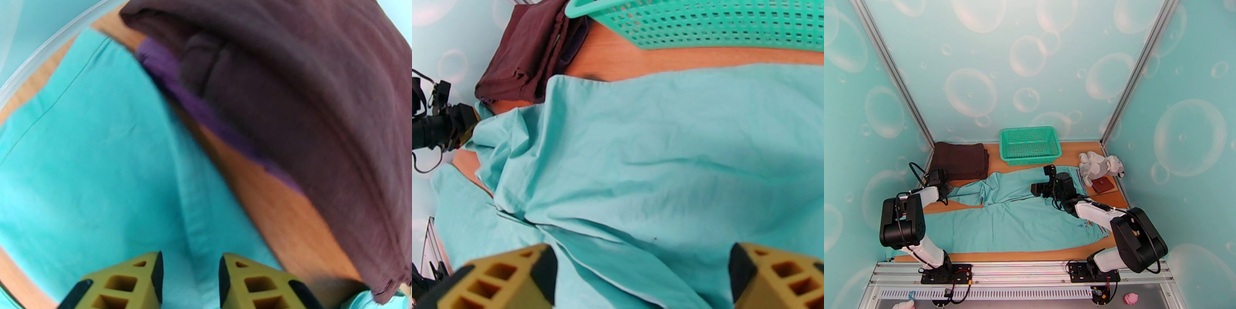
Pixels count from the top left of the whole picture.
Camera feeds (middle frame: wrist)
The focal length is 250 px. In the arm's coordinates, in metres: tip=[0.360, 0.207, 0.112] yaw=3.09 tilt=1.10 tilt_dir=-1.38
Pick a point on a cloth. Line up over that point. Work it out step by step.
Cloth: at (684, 156)
Where the gripper would land: (703, 262)
Error right in the image ~ -0.009 m
Error up in the image ~ 0.091 m
Image right, in the arm's axes = (cos(yaw), sin(yaw)) = (cos(3.09), sin(3.09)) = (-0.999, 0.052)
Image up, in the arm's axes = (-sin(yaw), cos(yaw)) = (-0.052, -0.999)
Move = error right * image right + error up * image up = -0.009 * (-0.999, 0.052) + 0.091 * (-0.052, -0.999) = (0.004, -0.091) m
New position = tip + move = (0.360, 0.207) + (0.004, -0.091) = (0.364, 0.116) m
Length of the move = sqrt(0.004**2 + (-0.091)**2) = 0.091 m
Lined up already (within 0.02 m)? 0.091 >= 0.02, so no
